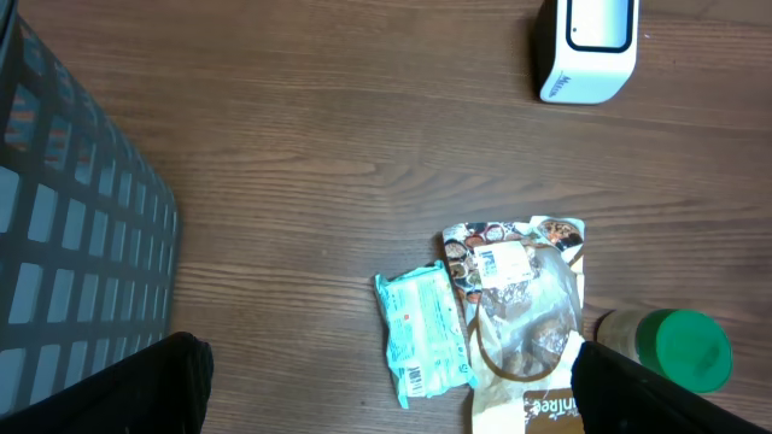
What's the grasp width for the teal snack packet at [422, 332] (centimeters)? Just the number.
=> 6.9
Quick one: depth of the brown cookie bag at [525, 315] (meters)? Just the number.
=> 0.369
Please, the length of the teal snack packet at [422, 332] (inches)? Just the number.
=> 4.5
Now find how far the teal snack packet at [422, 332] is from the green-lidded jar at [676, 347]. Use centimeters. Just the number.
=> 20.8
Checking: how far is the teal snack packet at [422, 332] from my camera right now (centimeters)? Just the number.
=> 36.2
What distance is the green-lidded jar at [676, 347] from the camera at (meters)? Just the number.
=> 0.317
